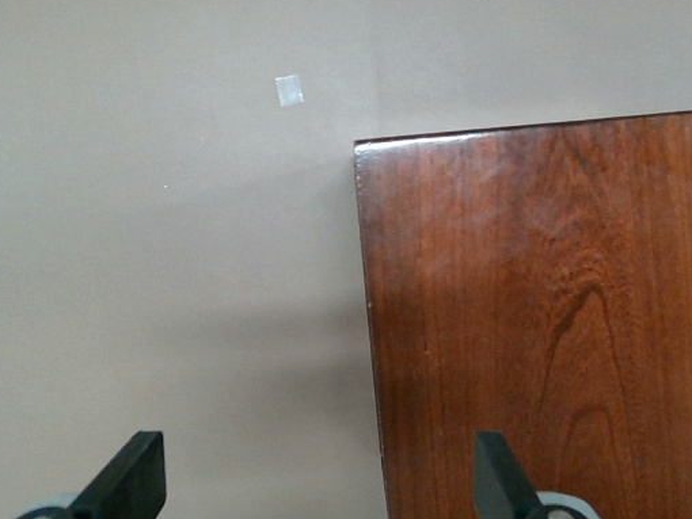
Input: Estimate the camera's range to the spot at (455, 484).
Output: 38.6cm.
Input: Estimate the camera's range to the spot at (429, 247).
Output: 36.1cm.
Input: Estimate the camera's range to the spot at (509, 418).
Output: 37.8cm.
